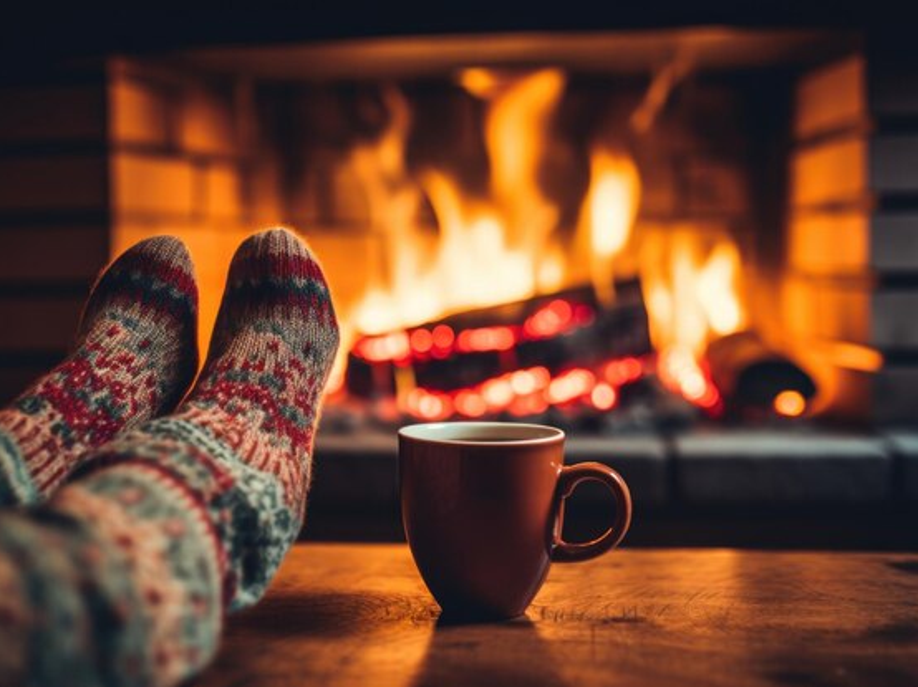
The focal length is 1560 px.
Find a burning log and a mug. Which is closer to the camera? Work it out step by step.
Burning log: pixel (506, 351), depth ≈ 166.9 cm
Mug: pixel (494, 512), depth ≈ 78.6 cm
Depths: 78.6 < 166.9
Closer: mug
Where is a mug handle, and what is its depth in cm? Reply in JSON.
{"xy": [612, 532], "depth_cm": 80.0}
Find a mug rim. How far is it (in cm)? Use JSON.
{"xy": [486, 424], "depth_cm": 83.2}
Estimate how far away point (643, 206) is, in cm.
185.1
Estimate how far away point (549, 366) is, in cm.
165.8
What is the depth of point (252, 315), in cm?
98.3
